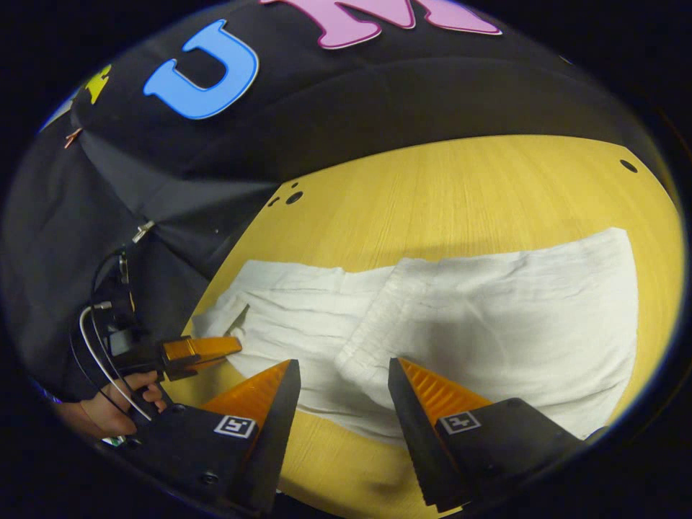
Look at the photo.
Depth to the trousers near (448, 309), please.
Roughly 8.4 inches
distance the waist near (378, 317) and the surface at (191, 223)
Roughly 29.8 inches
How much extra depth does the table near (448, 187) have over the waist near (378, 317)?
Roughly 5.1 inches
the depth at the surface at (352, 401)?
Roughly 7.9 inches
depth from camera for the surface at (456, 170)
Roughly 15.1 inches
Which one is more distant from the lens: the surface at (191, 223) or the surface at (510, 161)?
The surface at (191, 223)
Give me the range from the camera to the surface at (433, 367).
Roughly 7.1 inches
